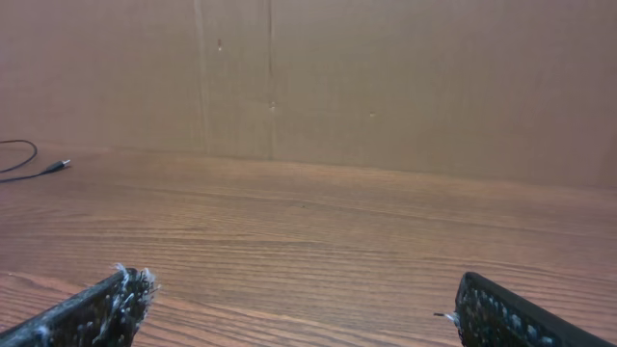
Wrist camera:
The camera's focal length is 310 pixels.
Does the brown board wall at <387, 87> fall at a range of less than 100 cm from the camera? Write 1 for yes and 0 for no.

1

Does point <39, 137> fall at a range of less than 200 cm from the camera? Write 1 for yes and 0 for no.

1

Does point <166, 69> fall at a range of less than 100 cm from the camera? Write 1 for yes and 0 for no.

1

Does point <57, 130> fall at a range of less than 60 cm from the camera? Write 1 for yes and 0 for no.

0

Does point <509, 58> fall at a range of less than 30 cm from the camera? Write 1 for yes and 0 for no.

0

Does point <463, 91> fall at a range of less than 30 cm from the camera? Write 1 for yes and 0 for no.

0

